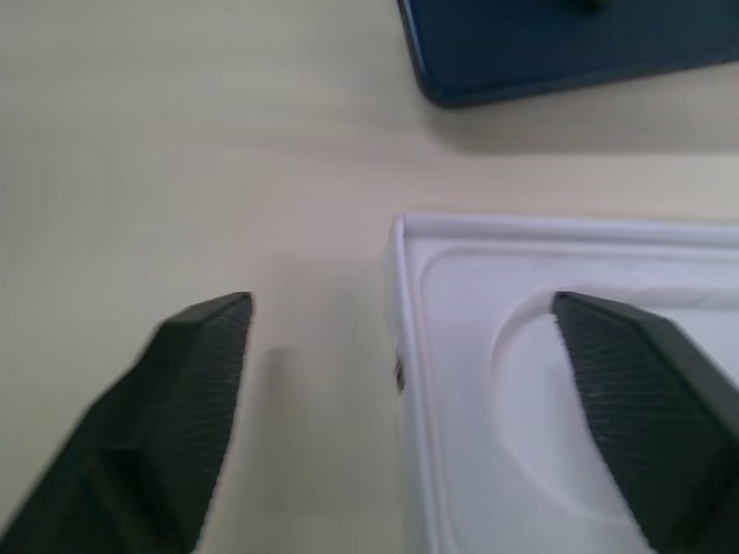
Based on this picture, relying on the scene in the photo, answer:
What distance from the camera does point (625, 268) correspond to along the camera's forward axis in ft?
0.457

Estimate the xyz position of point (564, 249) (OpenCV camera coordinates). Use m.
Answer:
(0.061, -0.008, 0.139)

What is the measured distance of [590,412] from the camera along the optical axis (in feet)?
0.281

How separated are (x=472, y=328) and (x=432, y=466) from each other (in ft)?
0.124

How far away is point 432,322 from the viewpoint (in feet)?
0.403

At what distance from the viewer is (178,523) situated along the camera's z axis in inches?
2.48

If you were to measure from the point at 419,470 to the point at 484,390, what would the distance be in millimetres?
26

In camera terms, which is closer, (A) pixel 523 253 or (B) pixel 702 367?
(B) pixel 702 367

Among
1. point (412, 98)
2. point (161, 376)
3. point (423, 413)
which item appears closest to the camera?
point (161, 376)

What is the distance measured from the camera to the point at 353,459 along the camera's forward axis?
10.7 cm

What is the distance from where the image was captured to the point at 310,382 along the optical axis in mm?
115

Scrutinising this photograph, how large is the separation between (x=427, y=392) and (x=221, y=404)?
53 mm

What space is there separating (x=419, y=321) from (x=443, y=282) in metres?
0.015

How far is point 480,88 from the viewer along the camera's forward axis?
0.151 meters

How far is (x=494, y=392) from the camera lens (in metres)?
0.116

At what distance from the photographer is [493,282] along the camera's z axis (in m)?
0.130

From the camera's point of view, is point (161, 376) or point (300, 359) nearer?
point (161, 376)

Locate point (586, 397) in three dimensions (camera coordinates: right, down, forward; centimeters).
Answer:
(4.3, 2.3, 8.7)

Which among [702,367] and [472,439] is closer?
[702,367]

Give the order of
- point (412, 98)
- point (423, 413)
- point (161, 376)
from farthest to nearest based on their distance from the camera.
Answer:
point (412, 98)
point (423, 413)
point (161, 376)

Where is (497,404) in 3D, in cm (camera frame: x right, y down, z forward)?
(3.4, 3.2, 11.4)

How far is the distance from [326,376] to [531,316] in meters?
0.059

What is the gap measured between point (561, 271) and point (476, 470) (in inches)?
2.51
